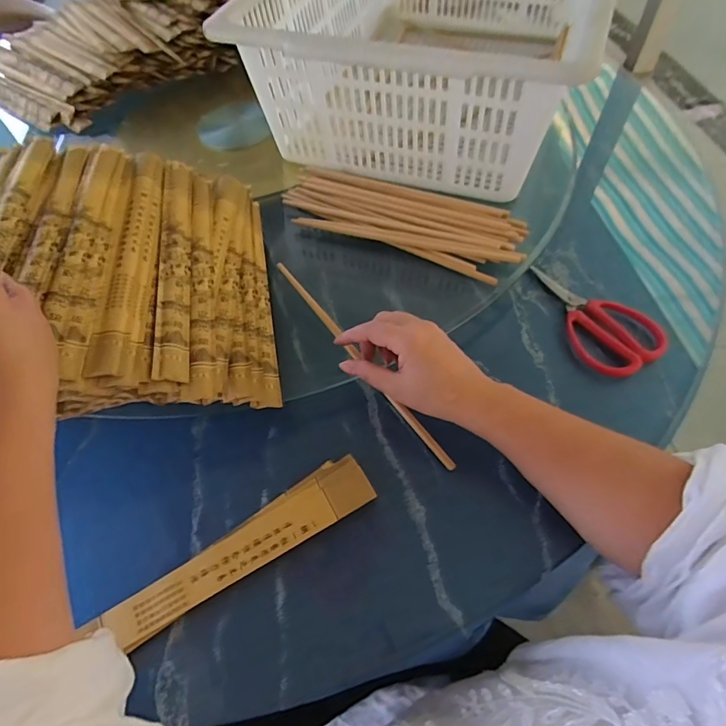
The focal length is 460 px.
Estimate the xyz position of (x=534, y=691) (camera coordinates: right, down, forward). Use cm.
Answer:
(11.1, 21.2, 29.6)

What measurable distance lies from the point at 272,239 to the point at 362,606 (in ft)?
1.396

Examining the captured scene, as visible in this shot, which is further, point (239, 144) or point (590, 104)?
point (590, 104)

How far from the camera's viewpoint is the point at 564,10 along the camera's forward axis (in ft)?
2.446

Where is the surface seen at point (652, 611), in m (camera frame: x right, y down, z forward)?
(0.210, 0.180, 0.331)

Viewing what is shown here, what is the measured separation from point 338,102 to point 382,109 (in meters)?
0.053

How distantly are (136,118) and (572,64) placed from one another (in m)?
0.685

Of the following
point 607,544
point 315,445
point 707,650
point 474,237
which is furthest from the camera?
point 474,237

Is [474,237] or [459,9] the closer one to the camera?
[474,237]

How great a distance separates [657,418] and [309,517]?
33.6cm

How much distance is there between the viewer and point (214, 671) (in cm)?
34.2

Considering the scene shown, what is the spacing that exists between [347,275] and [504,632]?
1.601 feet

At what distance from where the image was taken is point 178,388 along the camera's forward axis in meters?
0.379

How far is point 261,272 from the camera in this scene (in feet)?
1.605

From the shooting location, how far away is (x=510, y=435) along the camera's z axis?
1.174 ft

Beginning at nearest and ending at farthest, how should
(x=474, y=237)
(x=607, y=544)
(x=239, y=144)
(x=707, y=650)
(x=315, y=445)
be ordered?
(x=707, y=650)
(x=607, y=544)
(x=315, y=445)
(x=474, y=237)
(x=239, y=144)

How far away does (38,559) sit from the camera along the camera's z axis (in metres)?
0.263

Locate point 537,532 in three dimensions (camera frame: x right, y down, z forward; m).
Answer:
(0.145, 0.141, 0.380)

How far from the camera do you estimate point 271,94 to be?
0.547m

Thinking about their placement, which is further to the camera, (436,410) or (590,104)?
(590,104)

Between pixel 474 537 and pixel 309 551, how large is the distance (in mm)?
138

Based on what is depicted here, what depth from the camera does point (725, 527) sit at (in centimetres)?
31.0

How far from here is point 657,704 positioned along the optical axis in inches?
9.66
